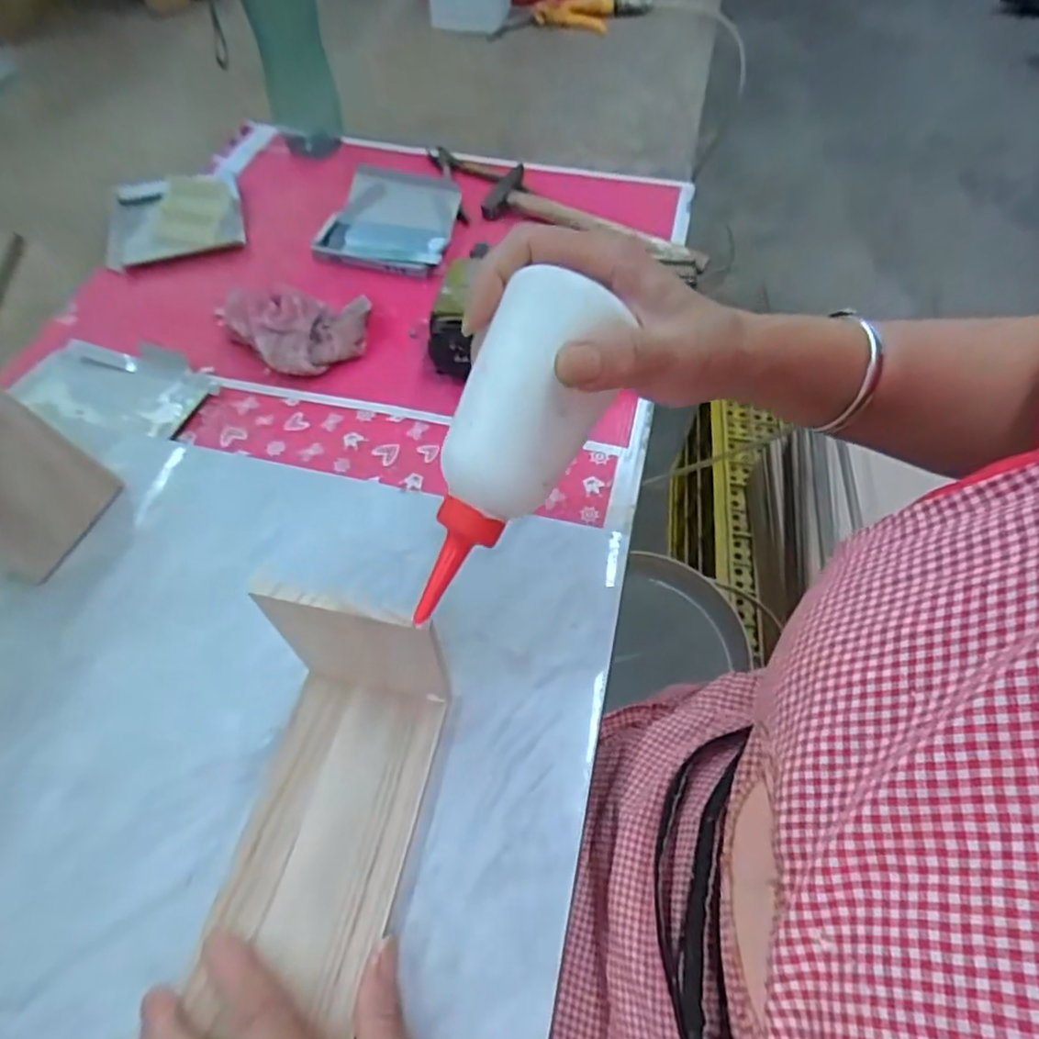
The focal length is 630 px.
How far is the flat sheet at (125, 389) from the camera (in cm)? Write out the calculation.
Edges: (24, 374), (206, 398)
Physical size ≈ 15.9 cm
Size in pixels = √((206 - 24)² + (398 - 374)²) = 184 px
Distance from the camera = focal length × physical size / size in pixels = 630 × 15.9 / 184 = 54.4 cm
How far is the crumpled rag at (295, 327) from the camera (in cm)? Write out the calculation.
Edges: (222, 324), (366, 339)
Physical size ≈ 12.8 cm
Size in pixels = √((366 - 222)² + (339 - 324)²) = 145 px
Distance from the camera = focal length × physical size / size in pixels = 630 × 12.8 / 145 = 55.6 cm
